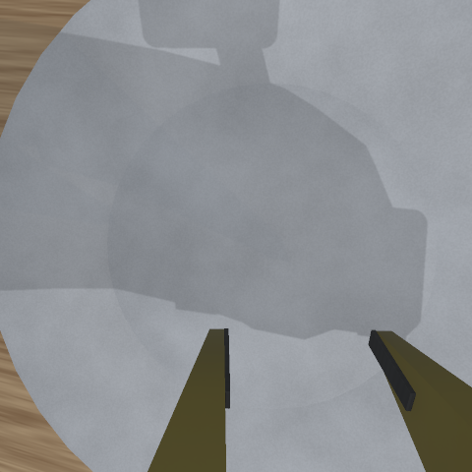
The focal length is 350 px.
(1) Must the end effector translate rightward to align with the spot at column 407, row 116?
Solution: Yes
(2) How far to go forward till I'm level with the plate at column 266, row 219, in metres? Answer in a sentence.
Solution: Measured along the approach axis, the fingertips are short of the plate at column 266, row 219 by 0.040 metres.
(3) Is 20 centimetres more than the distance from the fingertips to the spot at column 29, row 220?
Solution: Yes
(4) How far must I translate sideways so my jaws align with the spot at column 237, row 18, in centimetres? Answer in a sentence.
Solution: The sideways correction needed to align the end effector with the spot at column 237, row 18 is 2.2 centimetres to the left.
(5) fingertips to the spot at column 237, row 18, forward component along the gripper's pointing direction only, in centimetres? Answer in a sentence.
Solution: Looking down the gripper's axis, the fingertips are behind the spot at column 237, row 18 by 6.1 centimetres.
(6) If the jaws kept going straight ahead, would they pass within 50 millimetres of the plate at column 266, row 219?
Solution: Yes
